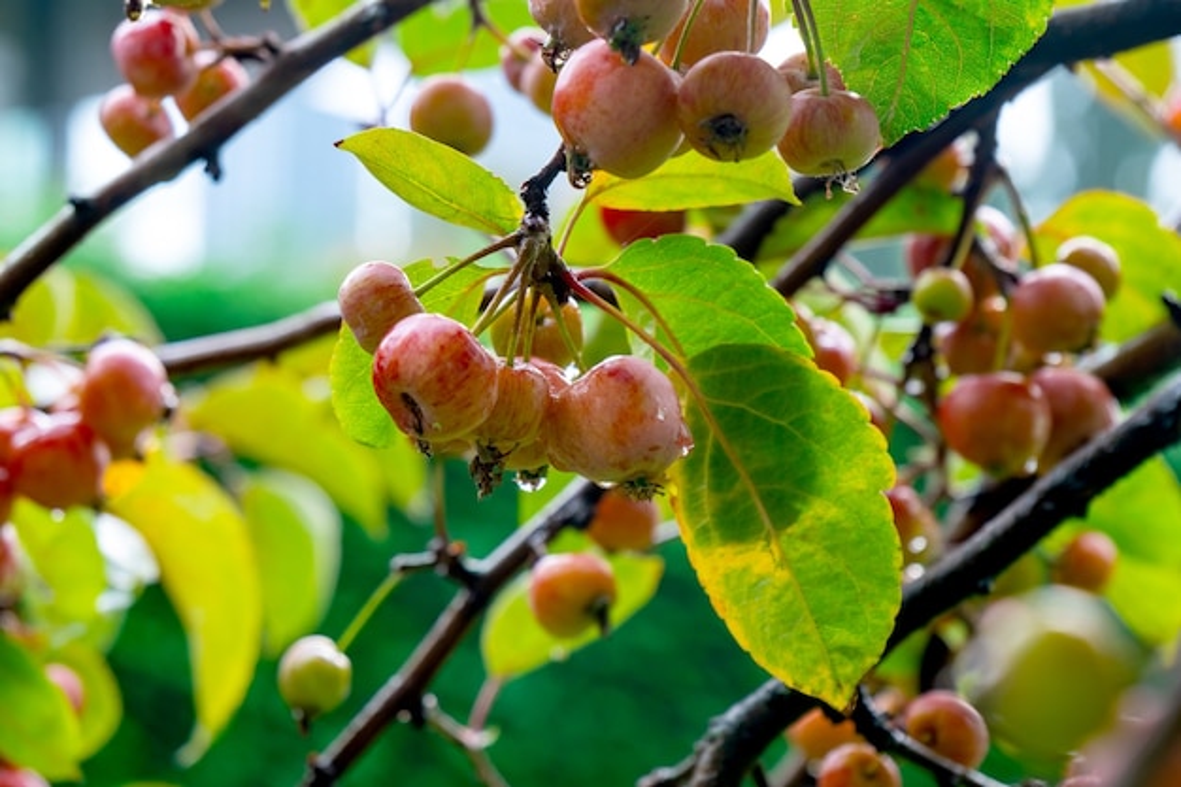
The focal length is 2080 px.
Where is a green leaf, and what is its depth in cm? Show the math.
Position in the image: (789, 516)
Endpoints: (744, 346), (838, 704)
Size in pixels = √((838 - 744)² + (704 - 346)²) = 370 px
Real size ≈ 6.2 cm
Distance from the camera = focal length · real size / size in pixels = 2080 · 6.2 / 370 = 34.9 cm
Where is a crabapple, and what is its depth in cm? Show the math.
Position in the image: (619, 425)
Endpoints: (548, 433), (681, 418)
Size in pixels = √((681 - 548)² + (433 - 418)²) = 134 px
Real size ≈ 2.1 cm
Distance from the camera = focal length · real size / size in pixels = 2080 · 2.1 / 134 = 32.6 cm
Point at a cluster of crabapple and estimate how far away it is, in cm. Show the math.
Position in the image: (512, 389)
Endpoints: (342, 314), (681, 453)
Size in pixels = √((681 - 342)² + (453 - 314)²) = 366 px
Real size ≈ 5.7 cm
Distance from the camera = focal length · real size / size in pixels = 2080 · 5.7 / 366 = 32.4 cm
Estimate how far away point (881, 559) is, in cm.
34.3
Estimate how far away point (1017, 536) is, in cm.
41.5
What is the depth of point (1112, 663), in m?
0.203
